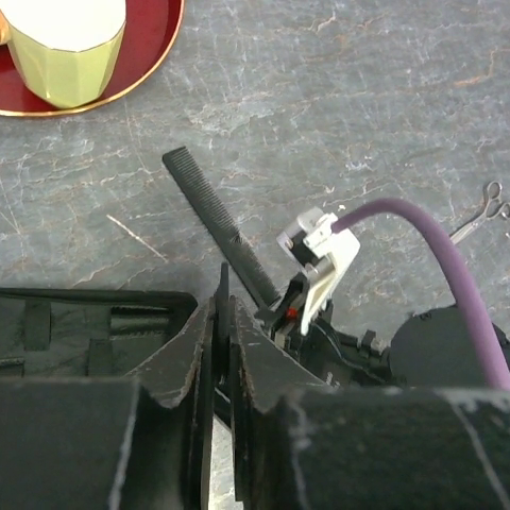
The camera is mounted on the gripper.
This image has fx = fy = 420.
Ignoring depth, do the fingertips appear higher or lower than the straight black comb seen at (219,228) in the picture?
lower
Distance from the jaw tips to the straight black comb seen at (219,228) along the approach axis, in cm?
20.4
